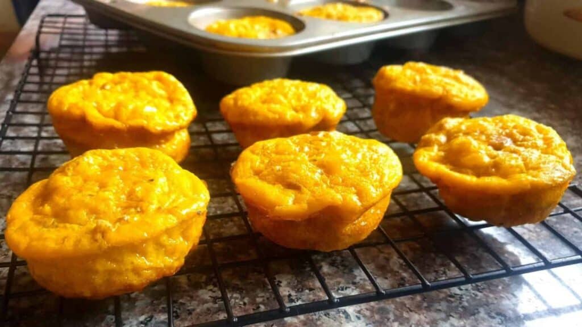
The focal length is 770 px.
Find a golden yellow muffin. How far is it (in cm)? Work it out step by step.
Position in the image: (108, 223)
Edges: (10, 247), (208, 196)
Size in the image = √((208 − 10)² + (247 − 196)²) = 204 px
Physical size ≈ 7.0 cm
Distance from the camera = focal length × physical size / size in the image = 770 × 7.0 / 204 = 26.4 cm
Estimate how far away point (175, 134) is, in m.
0.337
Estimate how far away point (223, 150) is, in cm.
36.7
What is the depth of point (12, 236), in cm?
25.4
